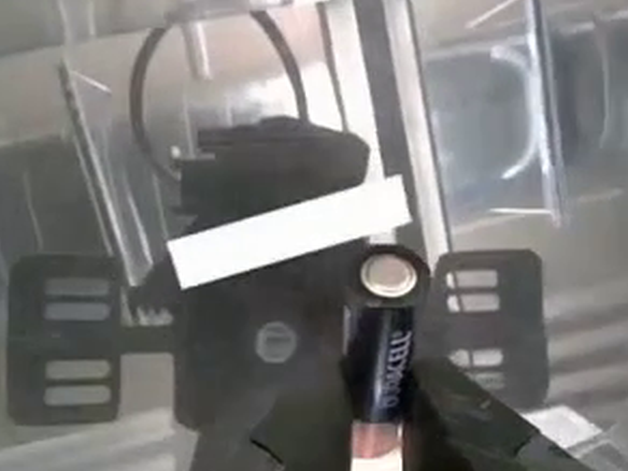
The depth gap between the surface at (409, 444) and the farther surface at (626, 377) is 38 millimeters.
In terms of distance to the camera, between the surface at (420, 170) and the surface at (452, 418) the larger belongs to the surface at (420, 170).
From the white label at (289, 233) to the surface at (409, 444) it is 44 millimeters.
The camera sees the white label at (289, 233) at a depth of 122 millimeters.
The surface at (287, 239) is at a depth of 122 millimeters.
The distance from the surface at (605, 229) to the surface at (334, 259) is 51 millimeters.
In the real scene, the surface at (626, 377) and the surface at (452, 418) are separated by 68 millimeters, point to point.
